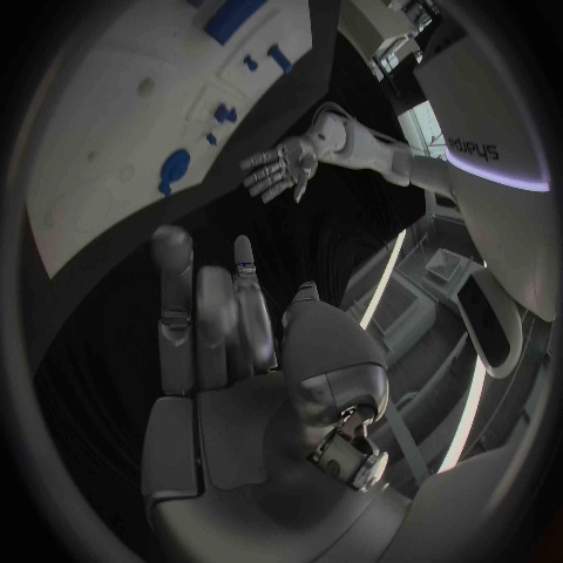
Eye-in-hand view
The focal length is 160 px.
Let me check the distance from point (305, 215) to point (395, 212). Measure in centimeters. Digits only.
94.7

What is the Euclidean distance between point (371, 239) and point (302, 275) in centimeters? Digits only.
90.9

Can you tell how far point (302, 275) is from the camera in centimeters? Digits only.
109.1

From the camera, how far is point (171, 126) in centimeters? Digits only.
14.7

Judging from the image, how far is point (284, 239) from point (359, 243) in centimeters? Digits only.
89.5

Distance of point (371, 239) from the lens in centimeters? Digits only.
143.0

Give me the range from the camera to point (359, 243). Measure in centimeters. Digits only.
143.9

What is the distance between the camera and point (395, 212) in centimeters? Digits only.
120.5

